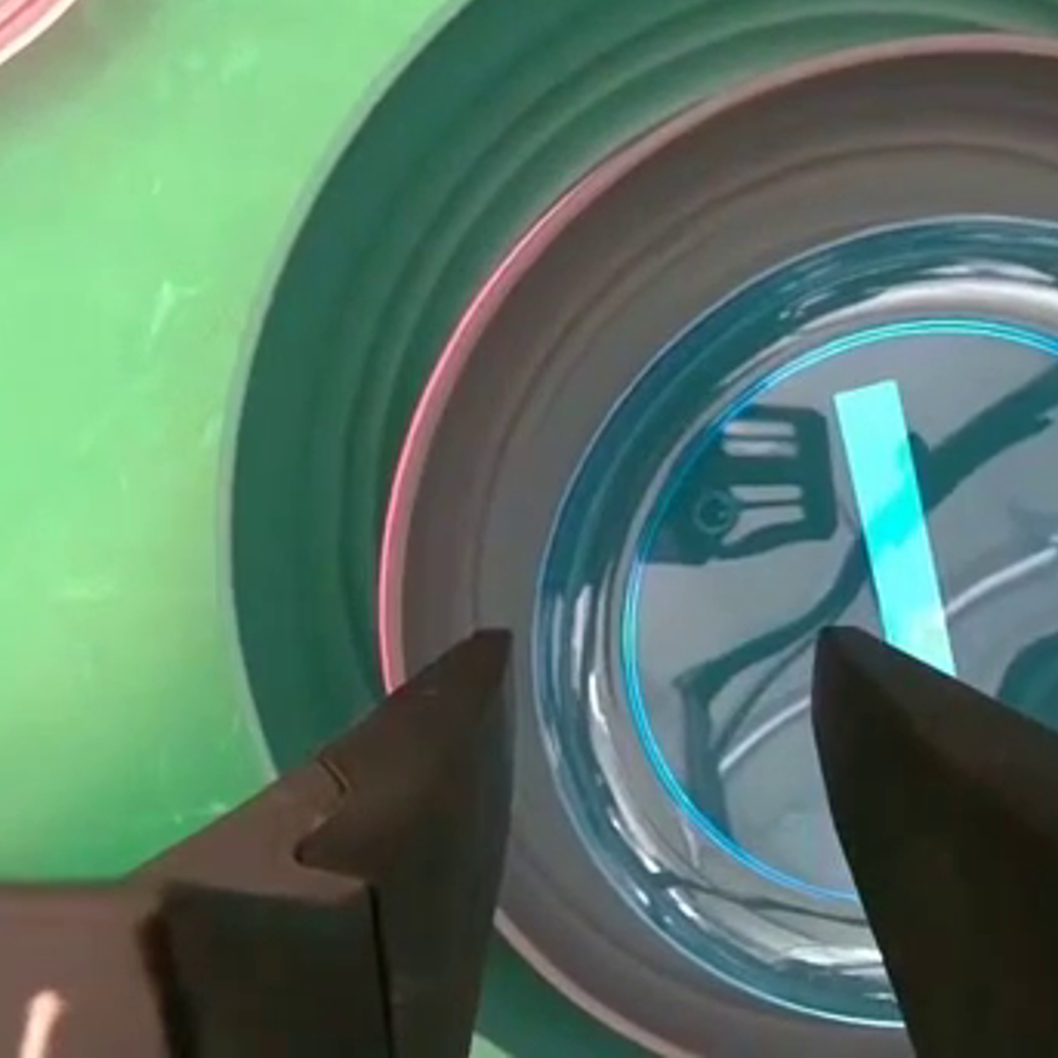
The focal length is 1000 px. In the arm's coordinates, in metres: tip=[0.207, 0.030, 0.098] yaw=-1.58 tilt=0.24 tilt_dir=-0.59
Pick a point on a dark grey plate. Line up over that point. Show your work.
Dark grey plate: pixel (495, 566)
Where the gripper would land: (574, 566)
Offset right in the picture ≈ -0.014 m
Offset up in the picture ≈ 0.000 m
Picture right, in the arm's axes = (cos(yaw), sin(yaw)) = (cos(-1.58), sin(-1.58)) = (-0.009, -1.000)
Picture up, in the arm's axes = (-sin(yaw), cos(yaw)) = (1.000, -0.009)
Move = offset right × picture right + offset up × picture up = -0.014 × (-0.009, -1.000) + 0.000 × (1.000, -0.009) = (0.000, 0.014) m
Target = tip + move = (0.207, 0.030) + (0.000, 0.014) = (0.207, 0.044) m
Distance to move = √(0.000² + 0.014²) = 0.014 m
Lined up already (within 0.02 m)? 0.014 < 0.02, so yes
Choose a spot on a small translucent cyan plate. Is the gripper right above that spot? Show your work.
Small translucent cyan plate: pixel (926, 593)
Where the gripper would land: (574, 566)
Offset right in the picture ≈ 0.065 m
Offset up in the picture ≈ -0.007 m
Picture right, in the arm's axes = (cos(yaw), sin(yaw)) = (cos(-1.58), sin(-1.58)) = (-0.009, -1.000)
Picture up, in the arm's axes = (-sin(yaw), cos(yaw)) = (1.000, -0.009)
Move = offset right × picture right + offset up × picture up = 0.065 × (-0.009, -1.000) + (-0.007) × (1.000, -0.009) = (-0.008, -0.065) m
Target = tip + move = (0.207, 0.030) + (-0.008, -0.065) = (0.199, -0.035) m
Distance to move = √((-0.008)² + (-0.065)²) = 0.065 m
Lined up (within 0.02 m)? 0.065 ≥ 0.02, so no
